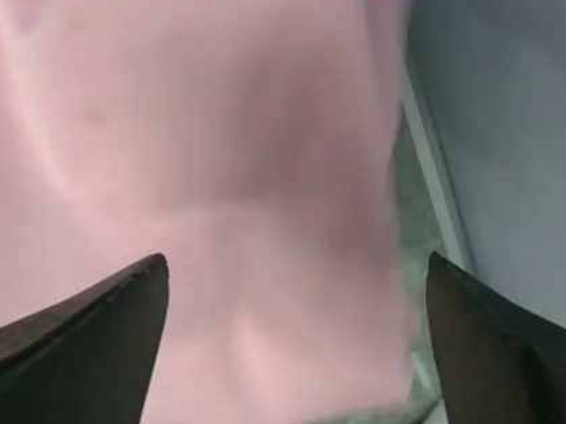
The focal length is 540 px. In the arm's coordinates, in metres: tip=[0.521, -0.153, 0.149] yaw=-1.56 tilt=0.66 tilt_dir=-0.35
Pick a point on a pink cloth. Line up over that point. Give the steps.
Pink cloth: at (122, 68)
Spot straight below the gripper: (254, 203)
Error right in the picture ~ -0.046 m
Error up in the picture ~ 0.053 m
Picture right, in the arm's axes = (cos(yaw), sin(yaw)) = (cos(-1.56), sin(-1.56)) = (0.011, -1.000)
Picture up, in the arm's axes = (-sin(yaw), cos(yaw)) = (1.000, 0.011)
Move = error right * picture right + error up * picture up = -0.046 * (0.011, -1.000) + 0.053 * (1.000, 0.011) = (0.052, 0.047) m
Target = tip + move = (0.521, -0.153) + (0.052, 0.047) = (0.573, -0.106) m
Distance to move = sqrt(0.052**2 + 0.047**2) = 0.070 m
Lined up before the move (within 0.02 m)? 0.070 >= 0.02, so no
